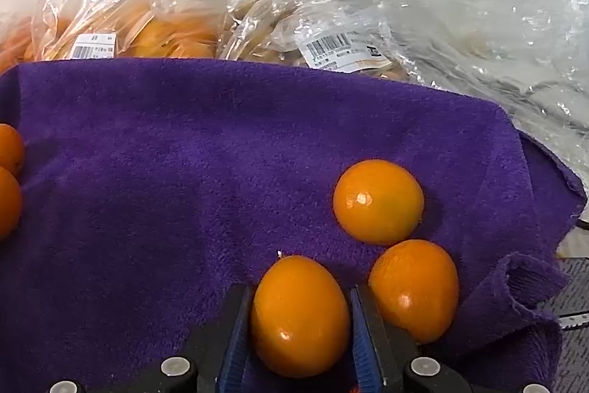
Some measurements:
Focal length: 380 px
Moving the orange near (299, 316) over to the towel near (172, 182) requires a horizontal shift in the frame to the left.
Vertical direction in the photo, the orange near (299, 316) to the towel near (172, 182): up.
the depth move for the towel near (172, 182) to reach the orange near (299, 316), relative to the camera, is closer
